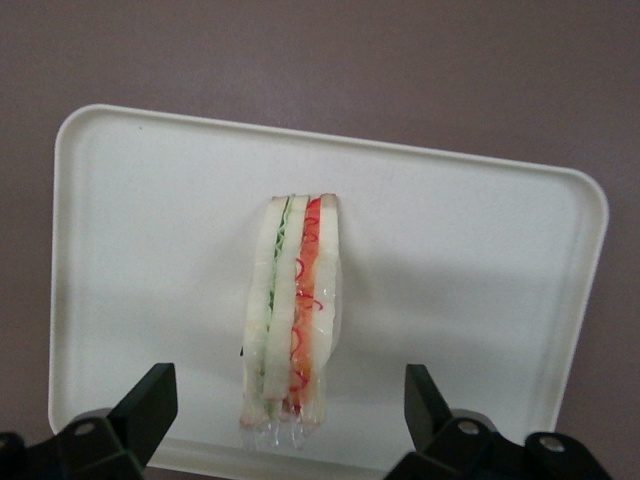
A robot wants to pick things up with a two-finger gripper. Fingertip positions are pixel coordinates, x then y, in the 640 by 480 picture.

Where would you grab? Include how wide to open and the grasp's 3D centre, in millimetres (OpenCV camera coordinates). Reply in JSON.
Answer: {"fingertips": [[233, 299], [352, 303]], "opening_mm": 69, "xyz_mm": [-17, 33, 224]}

